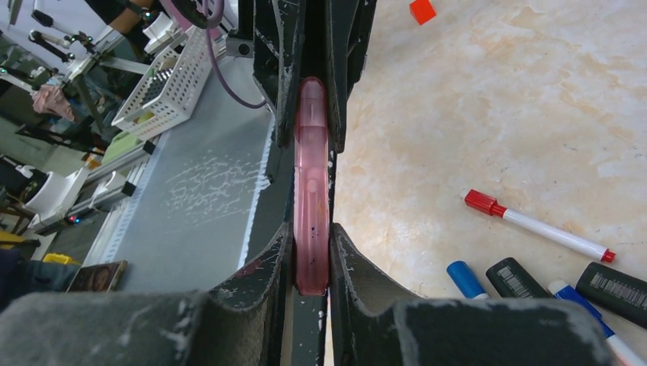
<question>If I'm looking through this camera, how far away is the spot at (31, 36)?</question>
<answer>Approx. 234.8 cm</answer>
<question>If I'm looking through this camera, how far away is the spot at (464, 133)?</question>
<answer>Approx. 33.5 cm</answer>
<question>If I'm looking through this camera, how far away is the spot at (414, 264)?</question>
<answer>Approx. 29.1 cm</answer>
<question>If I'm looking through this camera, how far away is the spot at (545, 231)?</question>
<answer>Approx. 24.0 cm</answer>
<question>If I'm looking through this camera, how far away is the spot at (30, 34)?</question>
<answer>Approx. 234.7 cm</answer>
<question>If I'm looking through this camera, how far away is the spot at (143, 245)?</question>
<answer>Approx. 57.1 cm</answer>
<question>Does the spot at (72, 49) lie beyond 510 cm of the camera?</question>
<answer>No</answer>
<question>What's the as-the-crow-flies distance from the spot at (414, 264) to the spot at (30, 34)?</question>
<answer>Approx. 321.5 cm</answer>
